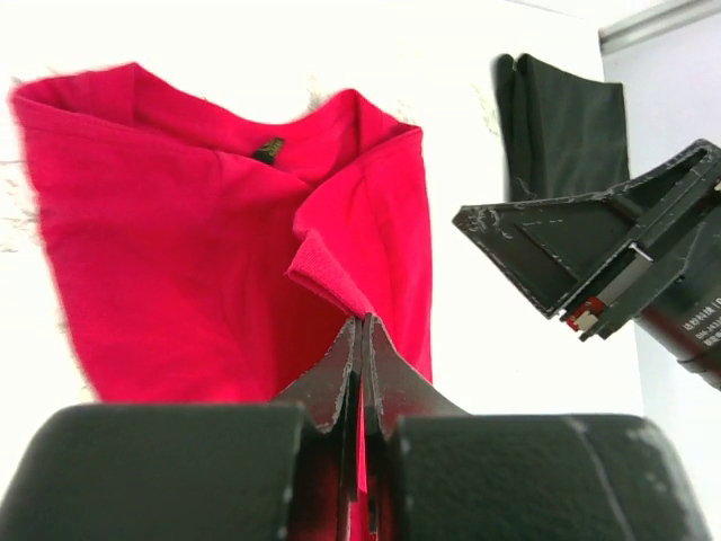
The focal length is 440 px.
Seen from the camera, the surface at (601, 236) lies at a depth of 21.2 centimeters.
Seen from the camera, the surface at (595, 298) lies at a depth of 21.0 centimeters.
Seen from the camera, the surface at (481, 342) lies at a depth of 38.6 centimeters.
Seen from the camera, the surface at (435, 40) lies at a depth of 35.3 centimeters.
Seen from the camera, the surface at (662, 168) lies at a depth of 19.3 centimeters.
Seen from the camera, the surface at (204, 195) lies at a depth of 21.8 centimeters.
